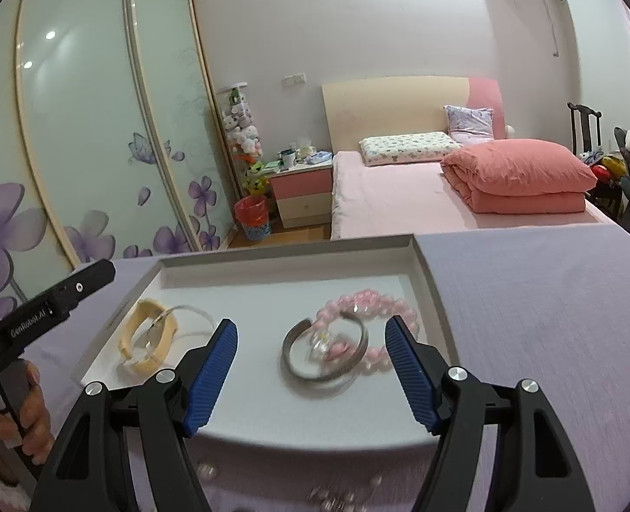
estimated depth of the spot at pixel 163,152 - 4.2 ft
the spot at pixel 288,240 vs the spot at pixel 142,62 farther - the spot at pixel 288,240
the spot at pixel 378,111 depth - 5.9 ft
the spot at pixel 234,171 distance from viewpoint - 7.2 ft
